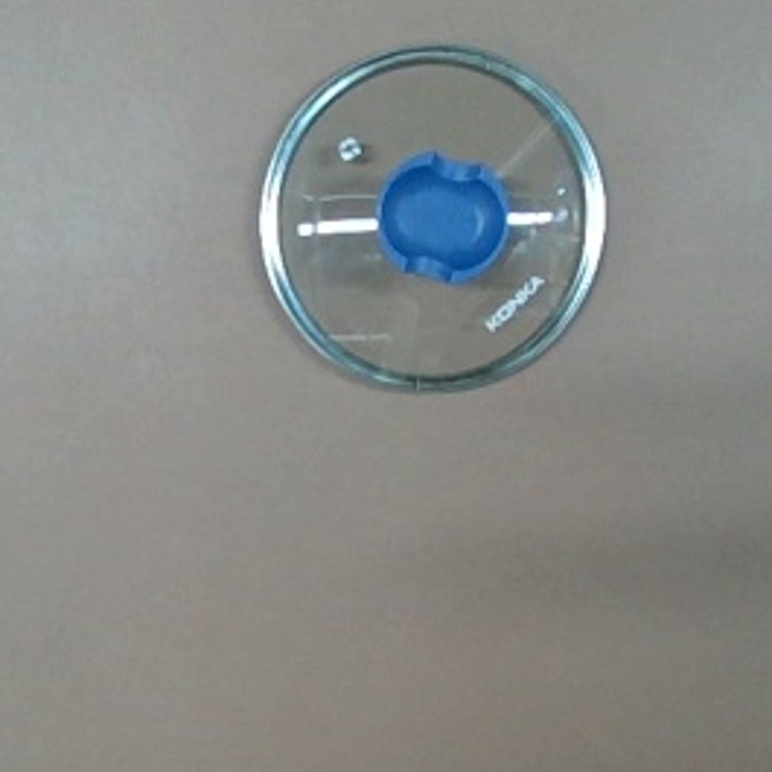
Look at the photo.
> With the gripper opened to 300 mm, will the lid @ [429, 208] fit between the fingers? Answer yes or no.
yes
